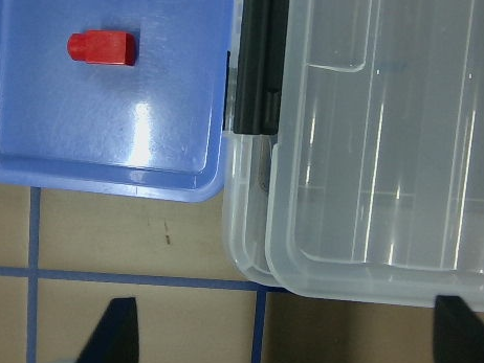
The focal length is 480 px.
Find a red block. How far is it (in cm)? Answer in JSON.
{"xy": [104, 48], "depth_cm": 45.9}
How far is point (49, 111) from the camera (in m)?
0.494
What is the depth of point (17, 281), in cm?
50.9
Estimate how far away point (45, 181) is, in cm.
47.8
